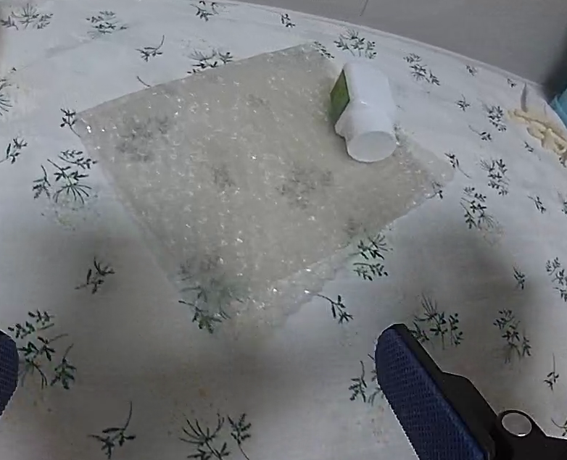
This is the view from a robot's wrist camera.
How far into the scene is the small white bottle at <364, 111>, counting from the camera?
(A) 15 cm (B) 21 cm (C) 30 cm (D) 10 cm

C

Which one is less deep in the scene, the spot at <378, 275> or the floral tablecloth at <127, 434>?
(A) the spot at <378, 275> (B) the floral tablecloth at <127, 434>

B

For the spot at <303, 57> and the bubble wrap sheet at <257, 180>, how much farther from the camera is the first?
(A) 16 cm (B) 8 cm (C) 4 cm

B

